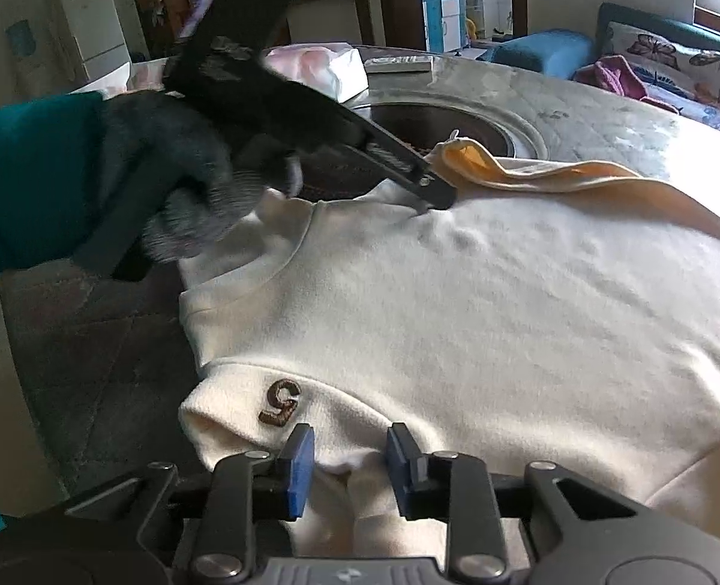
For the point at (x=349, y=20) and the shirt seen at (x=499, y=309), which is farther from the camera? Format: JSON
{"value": "point at (x=349, y=20)"}

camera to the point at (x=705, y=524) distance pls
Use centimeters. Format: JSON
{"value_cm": 12.3}

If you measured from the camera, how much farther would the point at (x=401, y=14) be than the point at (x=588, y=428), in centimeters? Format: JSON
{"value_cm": 197.9}

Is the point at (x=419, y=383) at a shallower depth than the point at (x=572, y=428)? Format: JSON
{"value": false}

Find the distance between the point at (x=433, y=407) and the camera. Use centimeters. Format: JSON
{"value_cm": 18.4}

